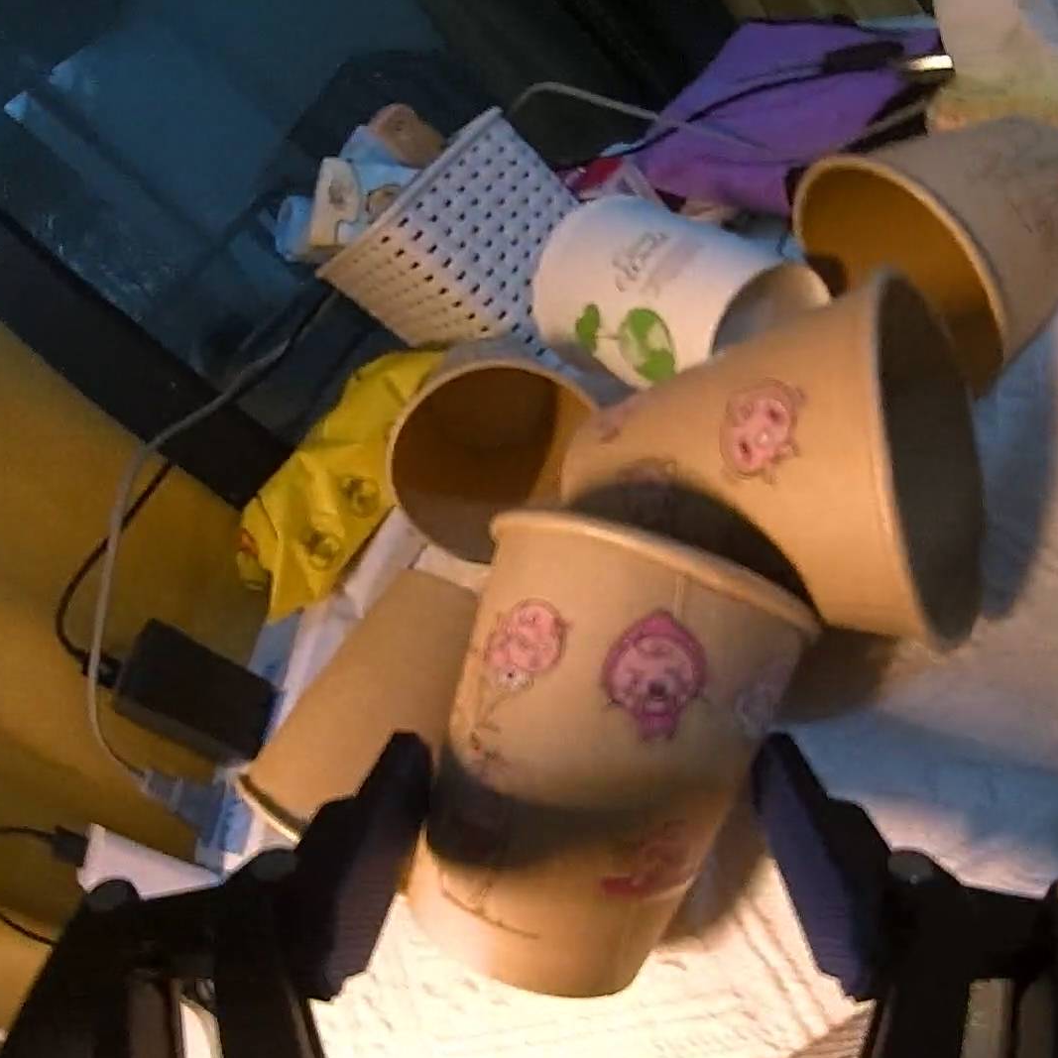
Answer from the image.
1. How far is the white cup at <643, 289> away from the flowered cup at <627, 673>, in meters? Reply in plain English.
In the real scene, the white cup at <643, 289> and the flowered cup at <627, 673> are separated by 0.117 meters, point to point.
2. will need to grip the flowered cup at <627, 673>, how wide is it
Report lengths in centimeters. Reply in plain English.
For the flowered cup at <627, 673>, the width is 5.3 centimeters.
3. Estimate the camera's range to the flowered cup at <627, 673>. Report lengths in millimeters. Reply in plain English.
Relative to the camera, the flowered cup at <627, 673> sits at a depth of 93 millimeters.
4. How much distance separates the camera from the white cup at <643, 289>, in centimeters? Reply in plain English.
Along the camera's viewing axis, the white cup at <643, 289> is 15.6 centimeters out.
